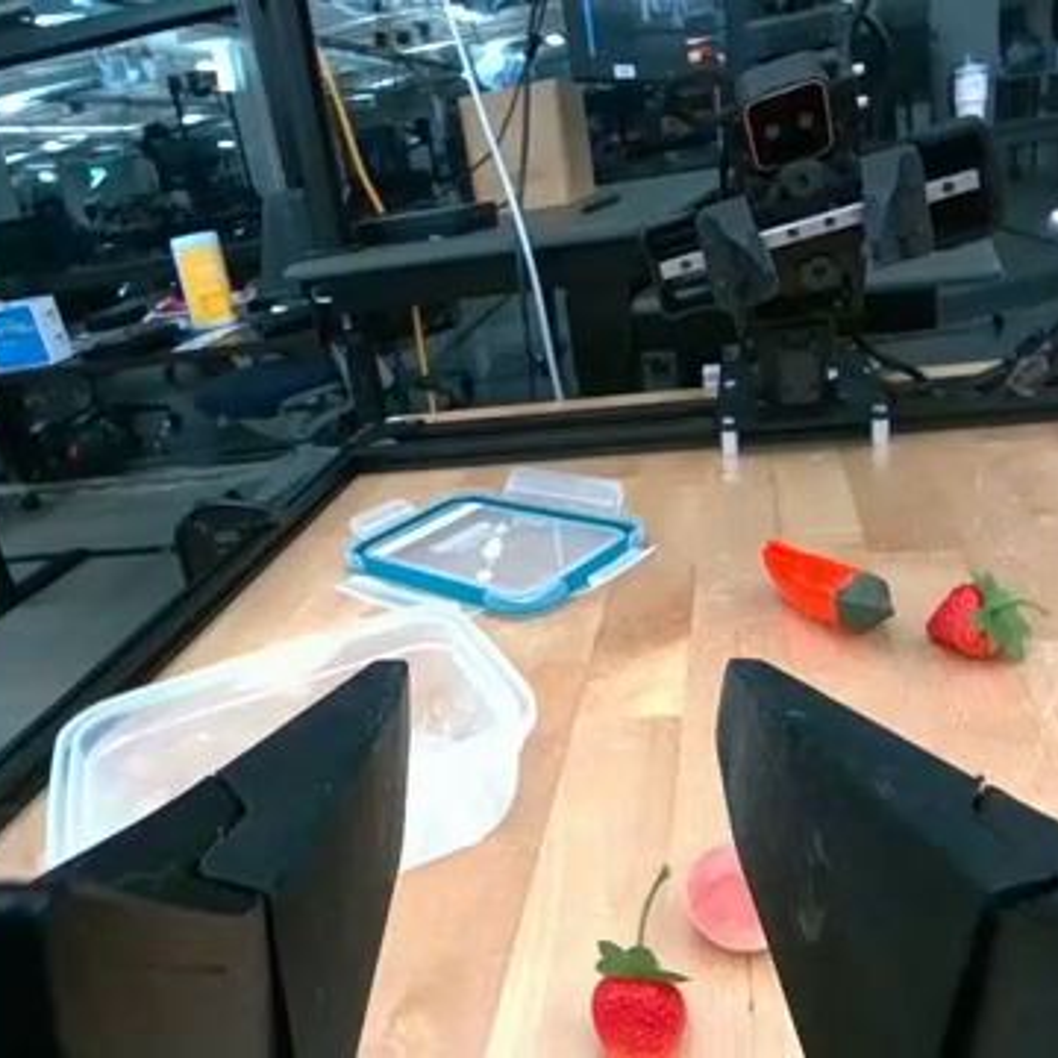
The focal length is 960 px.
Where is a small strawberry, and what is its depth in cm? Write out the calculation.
Pixel: (977, 627)
Endpoints: (967, 654), (1001, 586)
Span in the image = sqrt((1001 - 967)^2 + (654 - 586)^2) = 76 px
True span ≈ 3.3 cm
Depth = focal length * true span / span in the image = 960 * 3.3 / 76 = 41.7 cm
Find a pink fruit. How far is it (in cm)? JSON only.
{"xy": [721, 909], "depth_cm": 29.5}
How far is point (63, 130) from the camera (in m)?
3.564
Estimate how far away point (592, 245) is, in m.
1.020
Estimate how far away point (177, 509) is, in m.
3.569
